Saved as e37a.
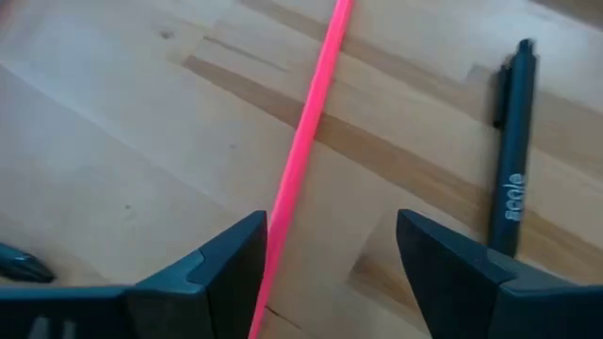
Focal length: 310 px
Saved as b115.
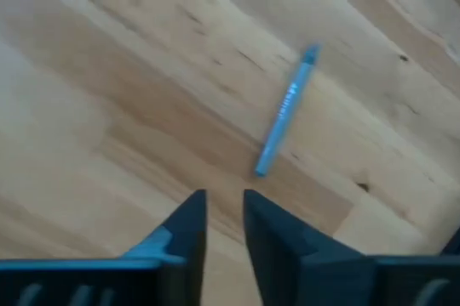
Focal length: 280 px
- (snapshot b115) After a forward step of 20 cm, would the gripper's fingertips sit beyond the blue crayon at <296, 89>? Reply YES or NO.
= YES
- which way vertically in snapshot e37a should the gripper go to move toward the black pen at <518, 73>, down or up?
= up
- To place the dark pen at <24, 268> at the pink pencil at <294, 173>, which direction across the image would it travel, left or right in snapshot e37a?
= right
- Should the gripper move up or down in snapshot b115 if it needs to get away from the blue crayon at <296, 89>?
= down
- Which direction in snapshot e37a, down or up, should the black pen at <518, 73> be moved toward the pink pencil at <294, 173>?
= down
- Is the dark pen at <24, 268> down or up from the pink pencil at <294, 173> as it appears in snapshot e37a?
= down
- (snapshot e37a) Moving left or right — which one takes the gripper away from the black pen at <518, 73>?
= left
